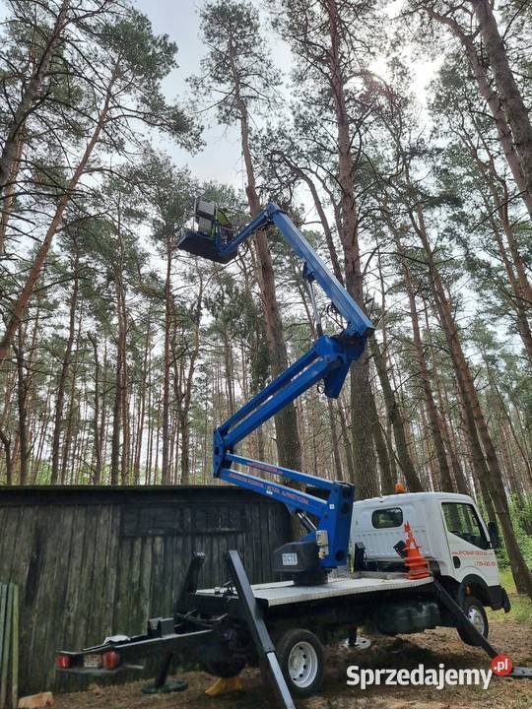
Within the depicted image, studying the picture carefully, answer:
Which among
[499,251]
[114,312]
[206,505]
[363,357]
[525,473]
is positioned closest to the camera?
[206,505]

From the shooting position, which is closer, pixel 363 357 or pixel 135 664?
pixel 135 664

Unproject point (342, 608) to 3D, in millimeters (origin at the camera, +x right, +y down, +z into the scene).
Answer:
(892, 2963, 5039)

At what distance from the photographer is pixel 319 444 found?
33.6 m

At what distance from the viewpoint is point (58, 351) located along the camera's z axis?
1936 centimetres

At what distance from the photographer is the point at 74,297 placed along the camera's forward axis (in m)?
14.3

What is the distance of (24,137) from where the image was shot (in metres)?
7.35

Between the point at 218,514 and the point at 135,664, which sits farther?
the point at 218,514

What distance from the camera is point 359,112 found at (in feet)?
34.3

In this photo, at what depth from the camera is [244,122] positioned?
1198cm

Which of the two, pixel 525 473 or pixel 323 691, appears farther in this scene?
pixel 525 473

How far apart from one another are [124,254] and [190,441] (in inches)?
1029

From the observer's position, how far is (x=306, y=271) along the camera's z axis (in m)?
6.16

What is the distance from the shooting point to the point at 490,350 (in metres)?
28.2

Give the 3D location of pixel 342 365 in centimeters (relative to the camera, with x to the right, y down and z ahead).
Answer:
(92, 14, 522)

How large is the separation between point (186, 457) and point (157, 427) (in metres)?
14.7

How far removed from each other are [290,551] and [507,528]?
7023mm

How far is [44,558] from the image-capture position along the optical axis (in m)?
6.07

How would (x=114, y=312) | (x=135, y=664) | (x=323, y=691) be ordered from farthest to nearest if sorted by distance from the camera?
(x=114, y=312), (x=323, y=691), (x=135, y=664)

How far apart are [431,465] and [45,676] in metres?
26.0

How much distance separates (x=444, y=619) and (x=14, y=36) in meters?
14.6

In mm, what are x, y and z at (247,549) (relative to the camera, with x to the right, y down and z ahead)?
(-328, 3515, 7754)

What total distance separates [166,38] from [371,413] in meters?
10.9
